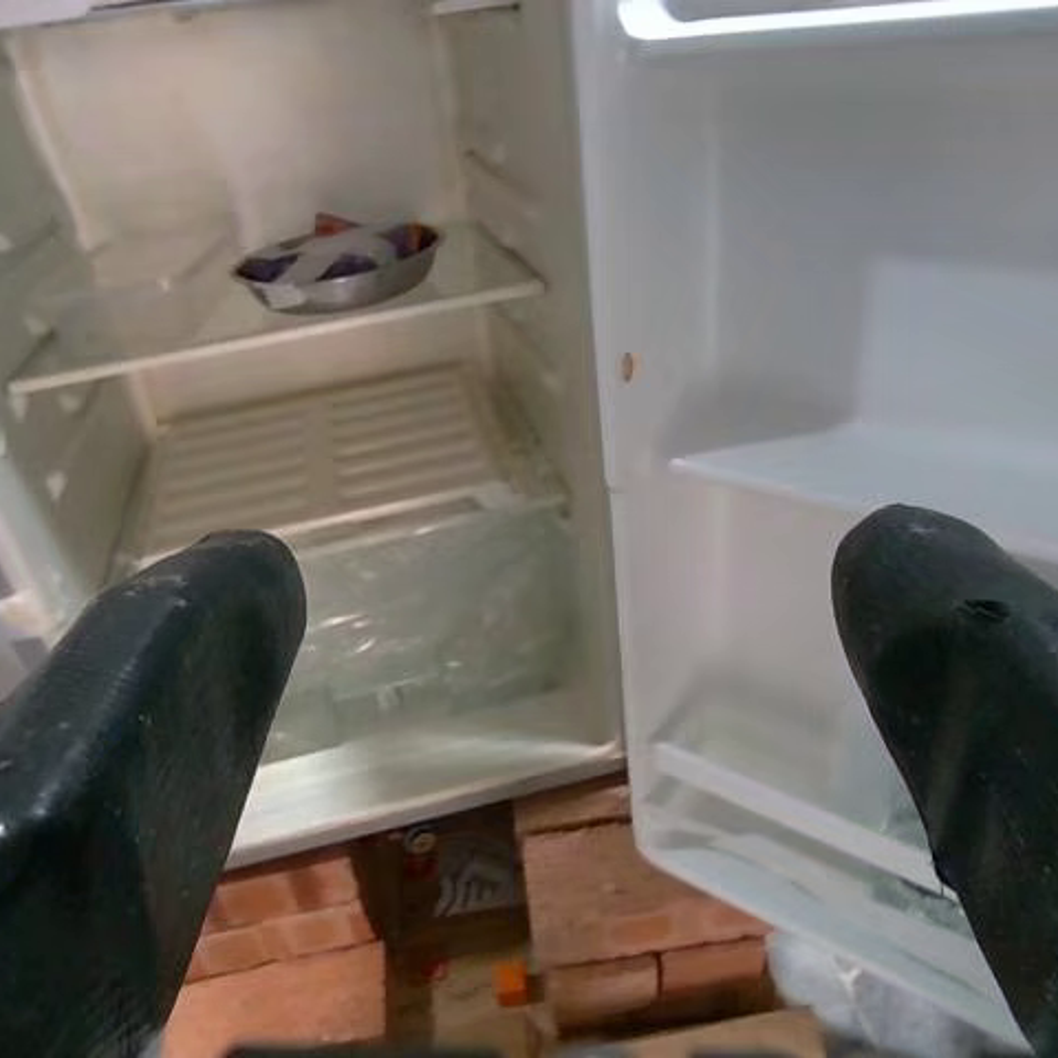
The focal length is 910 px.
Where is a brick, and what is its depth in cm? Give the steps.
Pixel: (594, 992)
Edge pixels: (549, 1000), (658, 985)
Size in the image = √((658 − 549)² + (1000 − 985)²) = 110 px
Physical size ≈ 9.7 cm
Distance = focal length × physical size / size in the image = 910 × 9.7 / 110 = 80.2 cm
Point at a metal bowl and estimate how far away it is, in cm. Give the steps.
Pixel: (369, 281)
Edge pixels: (245, 285), (432, 259)
Size in the image = √((432 − 245)² + (285 − 259)²) = 189 px
Physical size ≈ 13.6 cm
Distance = focal length × physical size / size in the image = 910 × 13.6 / 189 = 65.5 cm
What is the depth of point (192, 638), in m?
0.073
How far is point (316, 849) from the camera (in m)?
0.809
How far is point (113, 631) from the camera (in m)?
0.070
